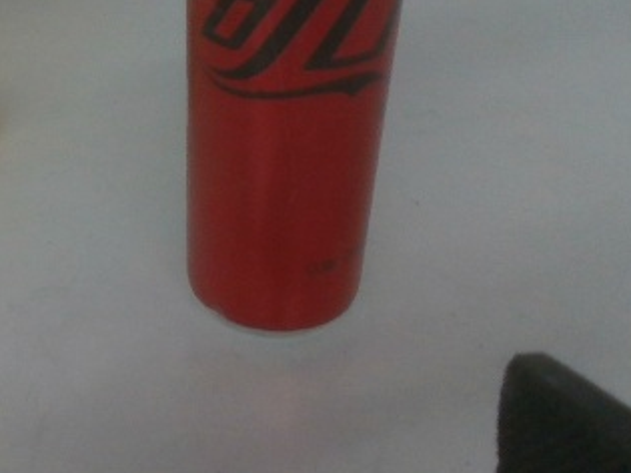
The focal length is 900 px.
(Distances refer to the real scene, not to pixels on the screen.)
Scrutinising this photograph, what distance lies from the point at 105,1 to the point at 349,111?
0.29m

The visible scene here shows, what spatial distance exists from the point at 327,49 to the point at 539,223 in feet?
0.48

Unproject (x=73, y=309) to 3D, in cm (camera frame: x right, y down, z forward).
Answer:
(-7.8, 2.4, 28.8)

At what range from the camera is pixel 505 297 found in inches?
12.16

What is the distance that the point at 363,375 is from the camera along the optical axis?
0.28 m

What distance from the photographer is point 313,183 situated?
251 mm

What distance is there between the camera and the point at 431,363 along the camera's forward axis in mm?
283

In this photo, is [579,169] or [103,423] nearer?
[103,423]

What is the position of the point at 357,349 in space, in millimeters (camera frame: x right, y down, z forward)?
(13, 35, 285)

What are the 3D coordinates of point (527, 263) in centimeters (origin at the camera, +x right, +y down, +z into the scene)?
(7.2, 0.9, 32.4)

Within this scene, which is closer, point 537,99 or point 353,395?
point 353,395

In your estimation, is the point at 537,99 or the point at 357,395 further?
the point at 537,99

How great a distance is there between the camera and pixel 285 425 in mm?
258

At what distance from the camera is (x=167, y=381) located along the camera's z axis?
26.7 cm

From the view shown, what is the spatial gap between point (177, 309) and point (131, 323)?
16 millimetres

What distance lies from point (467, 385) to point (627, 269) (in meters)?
0.08

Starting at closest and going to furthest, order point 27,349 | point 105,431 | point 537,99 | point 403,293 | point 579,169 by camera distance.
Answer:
point 105,431, point 27,349, point 403,293, point 579,169, point 537,99

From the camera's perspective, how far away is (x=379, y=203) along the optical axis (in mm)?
347

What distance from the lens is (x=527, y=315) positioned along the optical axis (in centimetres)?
30.2

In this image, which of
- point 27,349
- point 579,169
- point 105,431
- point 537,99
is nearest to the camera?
point 105,431

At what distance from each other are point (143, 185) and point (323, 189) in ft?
0.38

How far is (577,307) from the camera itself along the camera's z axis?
0.31m

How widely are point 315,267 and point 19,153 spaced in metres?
0.16
